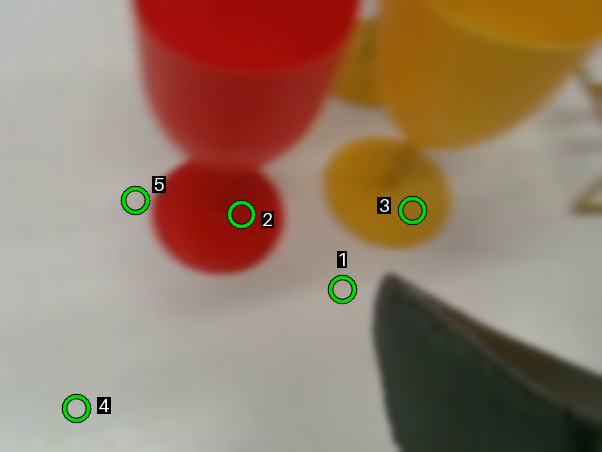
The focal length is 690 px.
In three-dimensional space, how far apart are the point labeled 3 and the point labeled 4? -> 8.4 in
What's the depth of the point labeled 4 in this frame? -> 12.6 in
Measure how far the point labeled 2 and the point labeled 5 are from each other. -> 2.4 in
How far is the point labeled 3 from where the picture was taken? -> 16.1 in
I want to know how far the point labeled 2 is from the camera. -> 15.1 in
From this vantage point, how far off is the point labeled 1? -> 14.9 in
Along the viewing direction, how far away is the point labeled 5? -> 14.9 in
